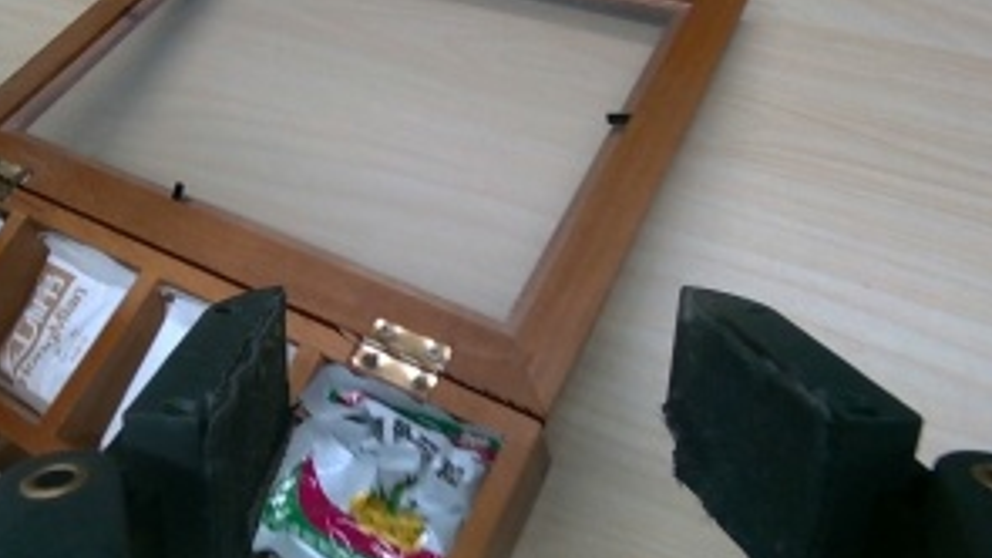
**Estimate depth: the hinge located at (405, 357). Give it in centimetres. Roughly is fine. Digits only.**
20

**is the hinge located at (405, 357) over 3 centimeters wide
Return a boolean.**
false

